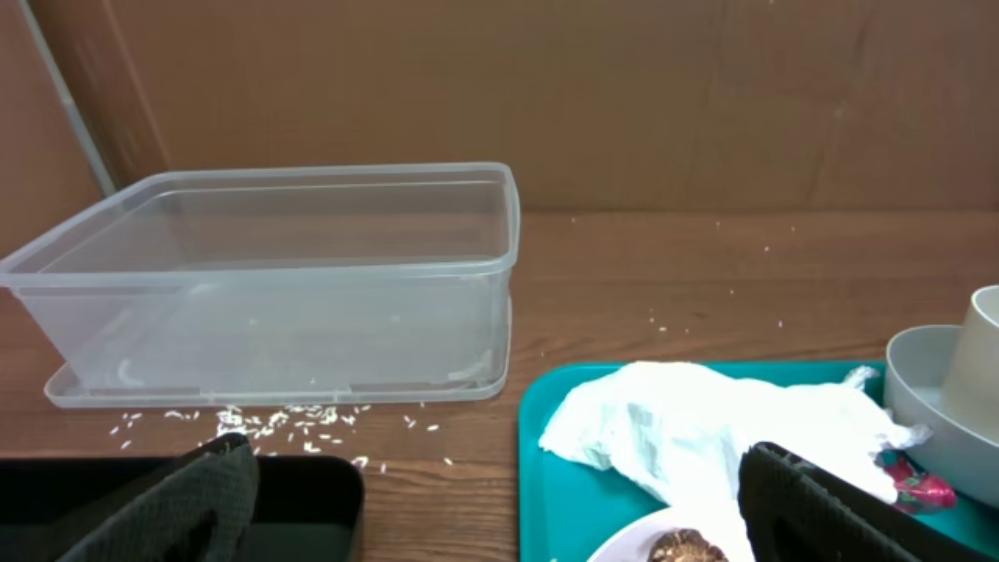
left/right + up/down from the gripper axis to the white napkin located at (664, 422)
85 mm to the right; 109 mm down

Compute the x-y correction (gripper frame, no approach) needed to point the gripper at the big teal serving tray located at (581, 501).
43 mm to the right; 150 mm down

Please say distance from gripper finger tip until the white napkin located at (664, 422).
193 mm

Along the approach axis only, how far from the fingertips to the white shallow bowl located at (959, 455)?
118 mm

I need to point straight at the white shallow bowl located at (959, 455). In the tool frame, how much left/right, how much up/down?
229 mm to the right; 116 mm down

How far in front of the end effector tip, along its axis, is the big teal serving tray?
119 mm

